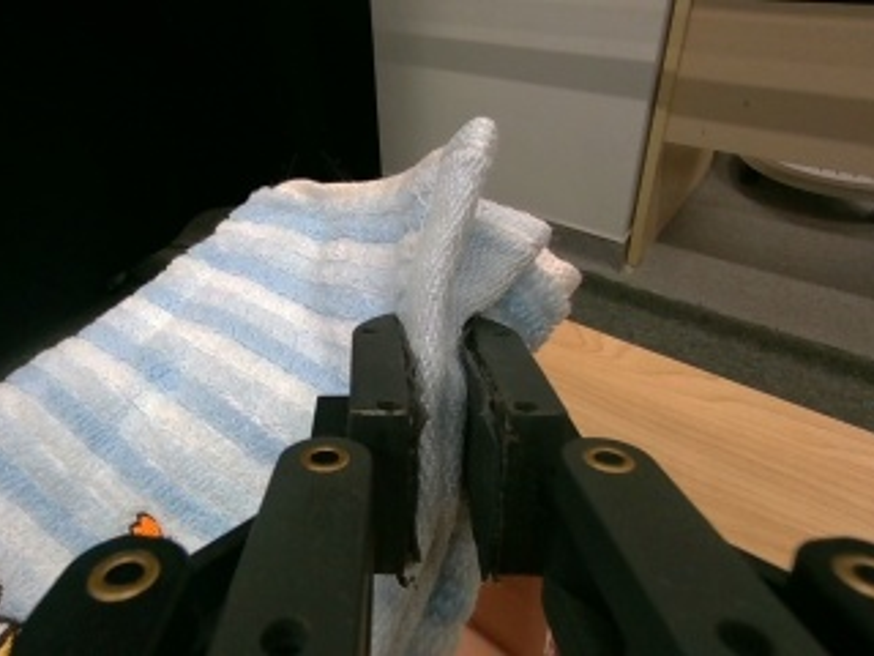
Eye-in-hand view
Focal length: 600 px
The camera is 11.0 inches above the table.
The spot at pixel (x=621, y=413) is 0.0 inches above the table.
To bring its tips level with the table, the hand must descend 8.1 inches.
